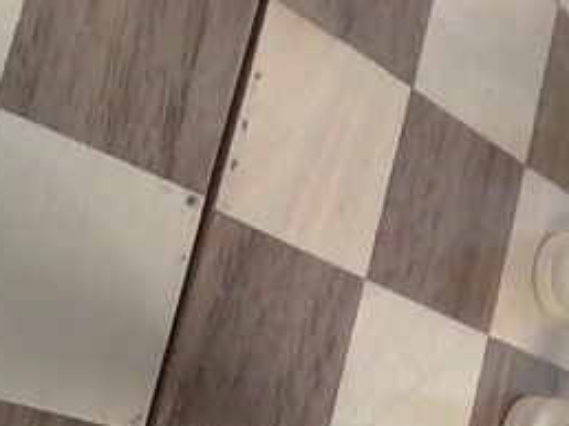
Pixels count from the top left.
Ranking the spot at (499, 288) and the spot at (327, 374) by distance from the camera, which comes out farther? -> The spot at (499, 288) is farther.
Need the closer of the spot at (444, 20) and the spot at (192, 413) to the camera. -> The spot at (192, 413) sits closer.
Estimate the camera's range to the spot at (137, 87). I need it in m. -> That's 0.107 m.
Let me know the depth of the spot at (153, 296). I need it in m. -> About 0.105 m from the camera.
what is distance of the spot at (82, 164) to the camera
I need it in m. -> Its depth is about 0.101 m.
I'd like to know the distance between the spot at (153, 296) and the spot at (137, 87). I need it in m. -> Roughly 0.025 m in a straight line.
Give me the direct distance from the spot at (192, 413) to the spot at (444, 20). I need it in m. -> Best guess: 0.074 m.
